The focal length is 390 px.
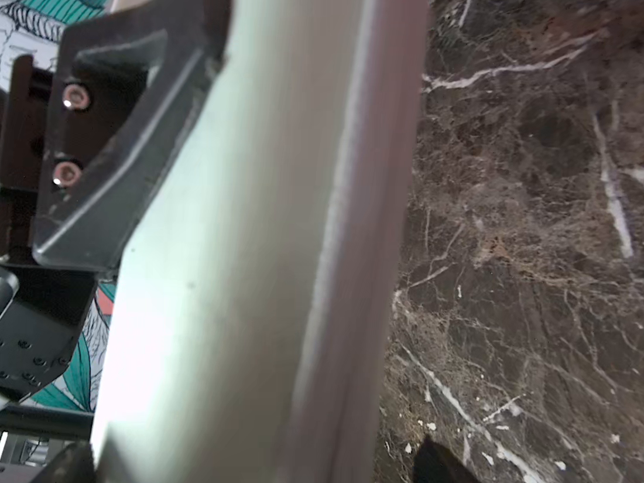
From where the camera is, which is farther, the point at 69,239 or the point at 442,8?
the point at 442,8

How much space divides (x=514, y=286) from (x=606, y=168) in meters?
0.082

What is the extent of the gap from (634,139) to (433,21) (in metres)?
0.260

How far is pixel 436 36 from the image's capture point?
0.428 meters

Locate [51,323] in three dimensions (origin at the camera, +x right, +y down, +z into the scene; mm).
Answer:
(-142, 41, 186)

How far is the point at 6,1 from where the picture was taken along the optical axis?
0.384m

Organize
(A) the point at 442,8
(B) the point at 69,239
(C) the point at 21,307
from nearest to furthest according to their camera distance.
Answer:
(B) the point at 69,239
(C) the point at 21,307
(A) the point at 442,8

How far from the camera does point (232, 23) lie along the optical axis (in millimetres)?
59

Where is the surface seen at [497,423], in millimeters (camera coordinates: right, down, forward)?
(107, 107, 278)

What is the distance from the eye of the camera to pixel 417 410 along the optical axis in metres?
0.336

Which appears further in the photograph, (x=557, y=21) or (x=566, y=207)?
(x=557, y=21)

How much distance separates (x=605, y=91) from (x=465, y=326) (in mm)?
163

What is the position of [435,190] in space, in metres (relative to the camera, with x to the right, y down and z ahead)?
(0.097, -0.043, 0.378)

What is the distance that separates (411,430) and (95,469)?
11.55 inches

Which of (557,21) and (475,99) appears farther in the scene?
(475,99)

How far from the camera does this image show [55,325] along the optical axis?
0.616 feet

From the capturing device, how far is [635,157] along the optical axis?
0.244 meters

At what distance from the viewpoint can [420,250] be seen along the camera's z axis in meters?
0.377

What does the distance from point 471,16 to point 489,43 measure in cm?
4.7

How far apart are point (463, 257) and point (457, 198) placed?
0.050 metres

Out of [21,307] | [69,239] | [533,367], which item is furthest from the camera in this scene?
[533,367]

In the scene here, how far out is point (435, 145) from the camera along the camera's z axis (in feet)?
1.284

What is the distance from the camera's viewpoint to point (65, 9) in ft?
1.340
